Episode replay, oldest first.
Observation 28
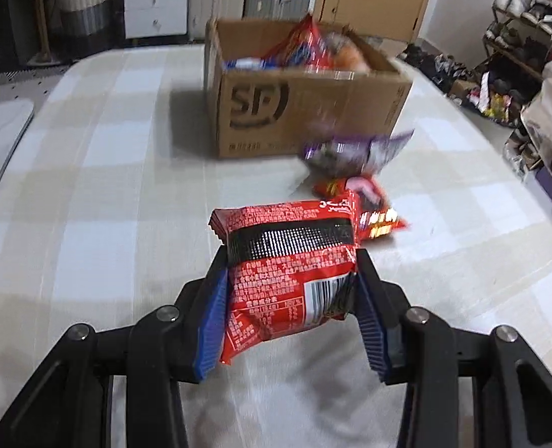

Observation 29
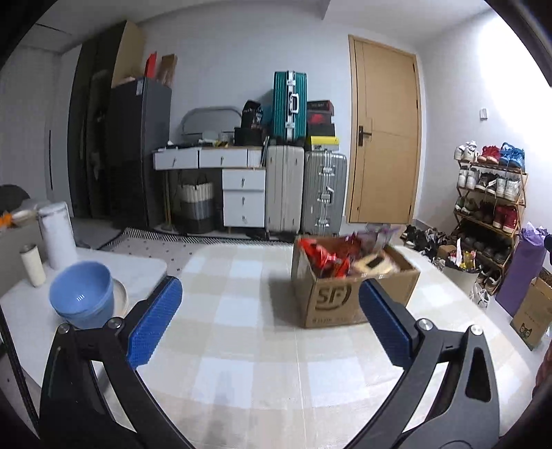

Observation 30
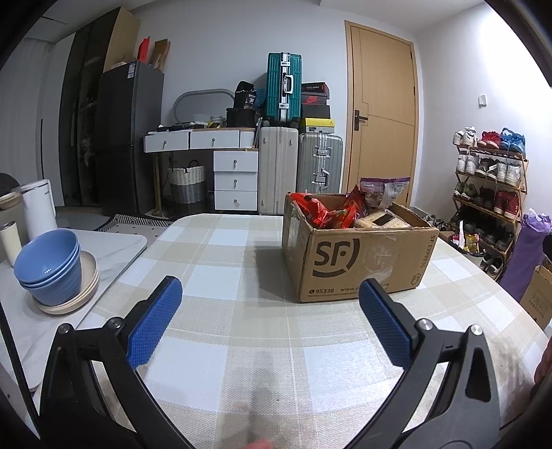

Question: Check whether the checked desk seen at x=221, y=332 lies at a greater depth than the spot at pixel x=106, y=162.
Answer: Nope

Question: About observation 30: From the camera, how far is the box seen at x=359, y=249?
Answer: About 252 millimetres

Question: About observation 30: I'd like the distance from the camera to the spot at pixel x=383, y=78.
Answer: About 1843 millimetres

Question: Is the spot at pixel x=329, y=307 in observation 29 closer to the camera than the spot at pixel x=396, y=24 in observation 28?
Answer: Yep

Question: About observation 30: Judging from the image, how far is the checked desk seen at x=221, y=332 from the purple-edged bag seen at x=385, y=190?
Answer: About 291 millimetres

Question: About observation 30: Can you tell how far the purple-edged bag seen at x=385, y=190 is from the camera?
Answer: About 277 millimetres

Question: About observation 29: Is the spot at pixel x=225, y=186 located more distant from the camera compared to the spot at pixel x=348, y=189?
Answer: Nope

